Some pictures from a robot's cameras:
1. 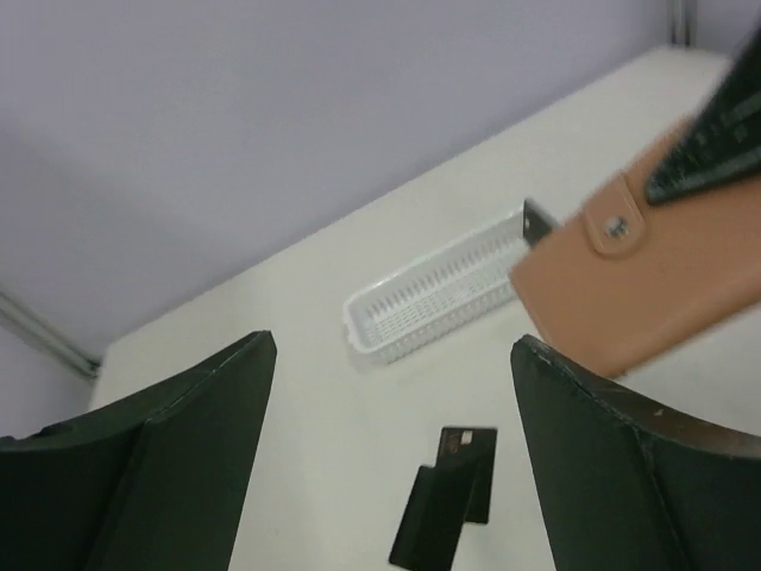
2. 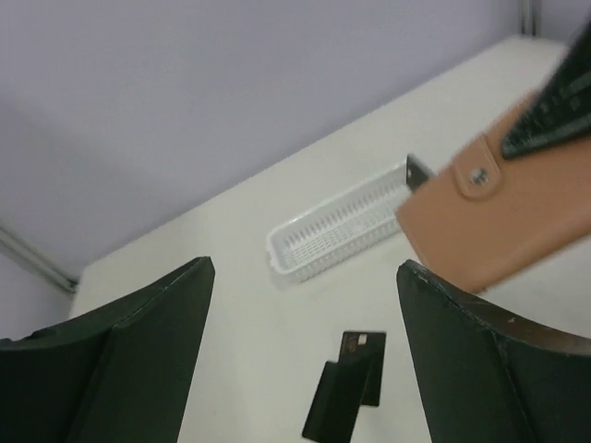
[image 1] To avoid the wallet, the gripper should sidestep left.
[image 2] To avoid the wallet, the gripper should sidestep left.
